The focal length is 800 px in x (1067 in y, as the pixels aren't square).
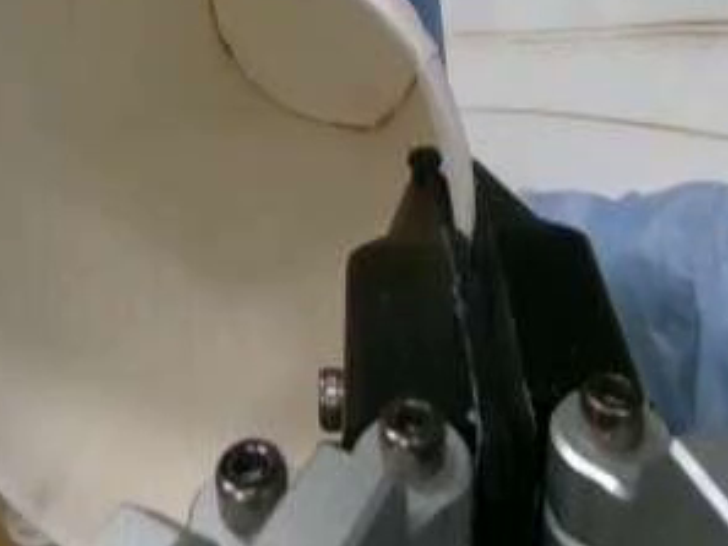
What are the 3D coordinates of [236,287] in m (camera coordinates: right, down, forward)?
(-0.030, 0.002, 0.185)

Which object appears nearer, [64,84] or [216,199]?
[64,84]

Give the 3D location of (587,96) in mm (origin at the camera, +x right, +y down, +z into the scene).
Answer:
(138, -82, 490)

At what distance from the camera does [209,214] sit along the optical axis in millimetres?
182

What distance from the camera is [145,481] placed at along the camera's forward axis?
0.581ft

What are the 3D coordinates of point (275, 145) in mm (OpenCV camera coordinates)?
(-21, -22, 184)

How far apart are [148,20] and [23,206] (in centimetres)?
3.8

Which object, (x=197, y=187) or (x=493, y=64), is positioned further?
(x=493, y=64)

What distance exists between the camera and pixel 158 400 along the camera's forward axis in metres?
0.180

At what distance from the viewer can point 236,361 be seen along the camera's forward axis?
185 millimetres

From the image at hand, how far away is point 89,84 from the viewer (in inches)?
6.35

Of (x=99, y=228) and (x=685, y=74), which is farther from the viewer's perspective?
(x=685, y=74)

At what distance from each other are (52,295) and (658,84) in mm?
395

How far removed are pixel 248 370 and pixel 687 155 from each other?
31.2 centimetres

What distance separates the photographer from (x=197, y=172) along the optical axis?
180 mm

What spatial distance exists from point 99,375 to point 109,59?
0.169ft

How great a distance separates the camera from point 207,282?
0.183 meters

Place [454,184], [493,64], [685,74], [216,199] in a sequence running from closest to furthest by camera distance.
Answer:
1. [454,184]
2. [216,199]
3. [685,74]
4. [493,64]

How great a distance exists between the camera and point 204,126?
0.179m

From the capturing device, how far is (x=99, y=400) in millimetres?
174

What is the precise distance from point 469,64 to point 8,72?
0.457 meters

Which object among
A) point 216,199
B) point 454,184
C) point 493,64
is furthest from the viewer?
point 493,64
